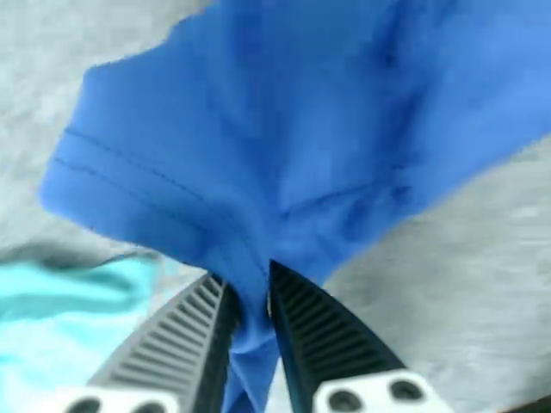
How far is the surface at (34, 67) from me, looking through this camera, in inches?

7.4 inches

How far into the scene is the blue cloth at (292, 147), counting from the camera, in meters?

0.187 meters

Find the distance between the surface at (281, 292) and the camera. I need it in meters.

0.116 meters

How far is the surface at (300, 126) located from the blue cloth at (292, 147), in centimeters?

1.1 centimeters

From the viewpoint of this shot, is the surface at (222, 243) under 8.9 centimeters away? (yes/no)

No

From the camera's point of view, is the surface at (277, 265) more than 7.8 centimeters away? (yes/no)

Yes

